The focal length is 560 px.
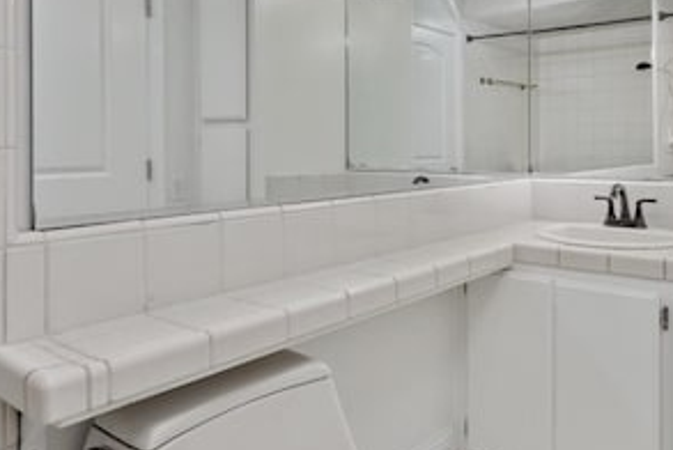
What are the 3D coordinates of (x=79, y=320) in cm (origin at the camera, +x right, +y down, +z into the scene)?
(-44, 16, 121)

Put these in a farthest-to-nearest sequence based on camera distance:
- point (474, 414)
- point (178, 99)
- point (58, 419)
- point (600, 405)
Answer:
point (474, 414) → point (600, 405) → point (178, 99) → point (58, 419)

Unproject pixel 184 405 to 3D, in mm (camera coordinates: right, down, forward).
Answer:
(-254, 321, 1200)

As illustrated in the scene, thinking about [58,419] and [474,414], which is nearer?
[58,419]

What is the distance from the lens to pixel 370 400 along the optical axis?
1.88 m

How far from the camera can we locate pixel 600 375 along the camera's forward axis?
166cm

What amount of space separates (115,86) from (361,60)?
3.28ft

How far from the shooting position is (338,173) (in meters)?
1.83

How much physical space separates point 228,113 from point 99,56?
322mm

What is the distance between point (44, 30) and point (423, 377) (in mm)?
1513

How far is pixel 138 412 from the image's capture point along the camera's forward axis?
3.97 feet

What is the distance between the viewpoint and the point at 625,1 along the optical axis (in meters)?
2.15

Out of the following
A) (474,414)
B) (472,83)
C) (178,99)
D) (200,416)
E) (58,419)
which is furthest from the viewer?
(472,83)

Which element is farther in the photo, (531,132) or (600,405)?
(531,132)

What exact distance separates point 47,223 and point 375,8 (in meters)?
1.42

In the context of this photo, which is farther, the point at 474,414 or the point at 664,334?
the point at 474,414

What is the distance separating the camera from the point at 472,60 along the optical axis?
8.10 feet

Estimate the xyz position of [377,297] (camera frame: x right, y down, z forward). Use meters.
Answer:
(0.12, 0.17, 1.42)

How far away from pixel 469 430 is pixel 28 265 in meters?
1.55

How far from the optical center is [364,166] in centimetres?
195

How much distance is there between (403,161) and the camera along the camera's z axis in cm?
216

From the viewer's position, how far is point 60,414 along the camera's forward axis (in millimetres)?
987

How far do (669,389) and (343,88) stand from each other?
1418mm
